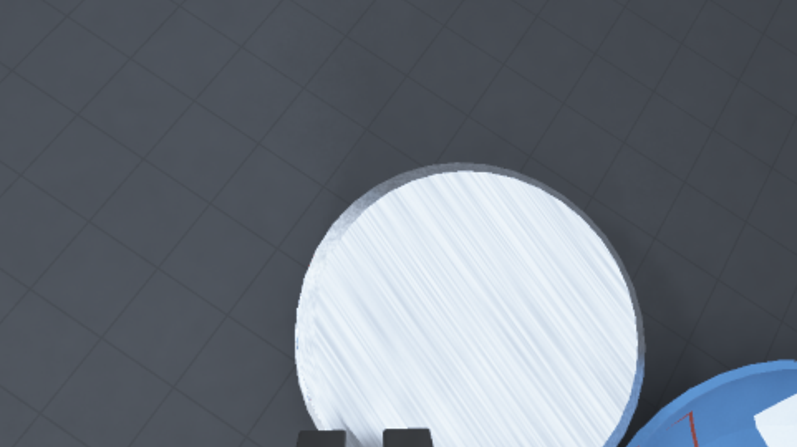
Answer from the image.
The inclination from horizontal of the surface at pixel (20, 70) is 0 deg.
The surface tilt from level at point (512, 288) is 0 deg.
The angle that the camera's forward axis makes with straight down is 20 deg.
